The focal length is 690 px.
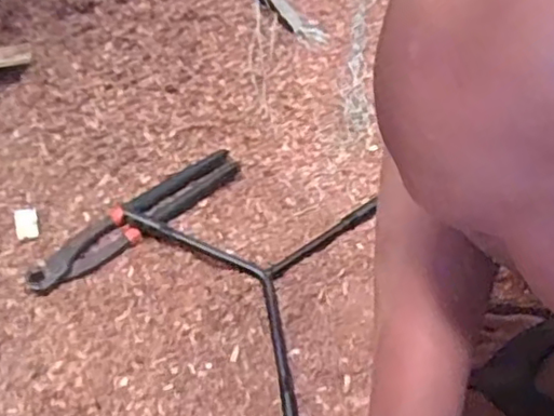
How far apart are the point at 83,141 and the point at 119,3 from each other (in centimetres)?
14.1

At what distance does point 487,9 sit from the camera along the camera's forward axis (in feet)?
0.61

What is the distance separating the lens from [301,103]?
765 millimetres

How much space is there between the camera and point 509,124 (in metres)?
0.19

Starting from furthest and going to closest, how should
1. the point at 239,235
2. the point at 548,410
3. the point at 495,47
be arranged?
the point at 239,235
the point at 548,410
the point at 495,47

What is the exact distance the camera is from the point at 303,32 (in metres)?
0.83

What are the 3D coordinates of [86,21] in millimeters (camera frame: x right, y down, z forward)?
(-193, -187, 714)

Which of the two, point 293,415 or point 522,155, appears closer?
point 522,155

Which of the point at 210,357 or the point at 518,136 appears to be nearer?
the point at 518,136

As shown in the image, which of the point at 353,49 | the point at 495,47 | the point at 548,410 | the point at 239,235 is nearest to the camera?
the point at 495,47

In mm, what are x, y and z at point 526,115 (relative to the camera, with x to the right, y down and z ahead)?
(67, -24, 188)

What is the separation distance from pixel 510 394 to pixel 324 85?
1.351 ft

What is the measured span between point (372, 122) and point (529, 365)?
0.33 m

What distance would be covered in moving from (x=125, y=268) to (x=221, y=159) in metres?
0.15

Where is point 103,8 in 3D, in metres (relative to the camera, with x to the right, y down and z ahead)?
(-0.175, -0.198, 0.710)

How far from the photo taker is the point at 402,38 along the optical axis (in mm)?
215

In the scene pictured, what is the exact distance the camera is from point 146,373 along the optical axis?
0.56 metres

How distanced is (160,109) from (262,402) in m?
0.32

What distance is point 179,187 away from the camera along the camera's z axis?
0.67 m

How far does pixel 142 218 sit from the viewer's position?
2.054 ft

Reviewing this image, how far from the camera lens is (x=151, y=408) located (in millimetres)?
540

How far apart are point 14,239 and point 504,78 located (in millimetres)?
556
